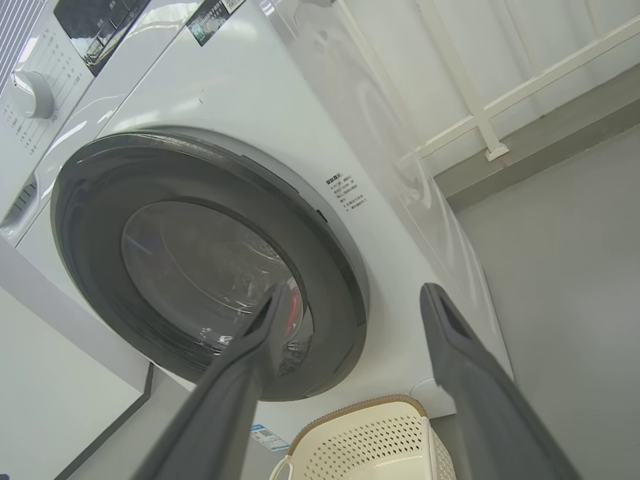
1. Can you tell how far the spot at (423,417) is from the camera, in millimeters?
Somewhere near 461 millimeters.
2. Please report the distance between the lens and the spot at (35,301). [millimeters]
Looks like 1671 millimeters.
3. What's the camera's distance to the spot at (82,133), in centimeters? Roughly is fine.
Approximately 43 centimeters.
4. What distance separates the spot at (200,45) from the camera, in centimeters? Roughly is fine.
I'd say 34 centimeters.
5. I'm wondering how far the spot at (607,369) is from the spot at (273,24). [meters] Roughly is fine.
Best guess: 0.67 meters.
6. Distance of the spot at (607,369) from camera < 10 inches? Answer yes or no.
No
